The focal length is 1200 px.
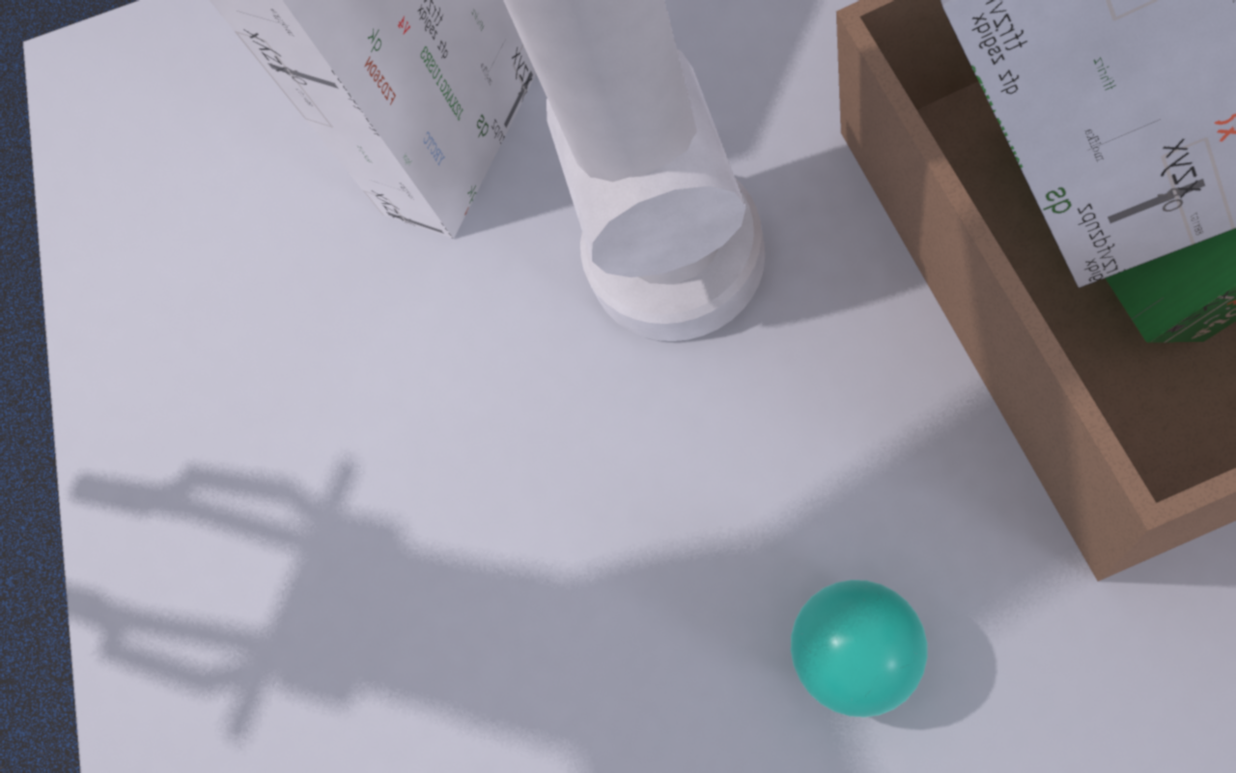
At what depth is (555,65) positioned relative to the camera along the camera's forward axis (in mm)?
488

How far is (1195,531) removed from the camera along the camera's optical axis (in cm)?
58.7

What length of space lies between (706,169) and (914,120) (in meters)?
0.11

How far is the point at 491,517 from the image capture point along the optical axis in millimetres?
693

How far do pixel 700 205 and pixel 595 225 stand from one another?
0.170 feet

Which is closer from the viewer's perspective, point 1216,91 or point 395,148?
point 1216,91

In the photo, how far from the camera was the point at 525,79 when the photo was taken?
0.78 meters

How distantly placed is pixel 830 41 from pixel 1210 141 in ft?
0.96

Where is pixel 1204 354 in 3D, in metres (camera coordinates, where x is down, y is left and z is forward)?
(-0.017, -0.314, 0.642)

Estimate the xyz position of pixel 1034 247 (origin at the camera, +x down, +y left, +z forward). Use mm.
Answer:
(-78, -236, 680)

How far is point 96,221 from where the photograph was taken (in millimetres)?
818

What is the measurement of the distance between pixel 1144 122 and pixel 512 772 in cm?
44.4

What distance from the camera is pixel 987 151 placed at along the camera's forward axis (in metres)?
0.71

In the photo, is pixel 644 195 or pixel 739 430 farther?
pixel 739 430

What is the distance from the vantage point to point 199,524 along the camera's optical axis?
72.7 cm

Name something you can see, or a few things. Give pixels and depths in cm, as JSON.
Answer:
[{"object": "ball", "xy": [858, 648], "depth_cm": 56.5}]

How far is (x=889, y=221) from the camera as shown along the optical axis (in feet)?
2.32

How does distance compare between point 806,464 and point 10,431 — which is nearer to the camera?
point 806,464
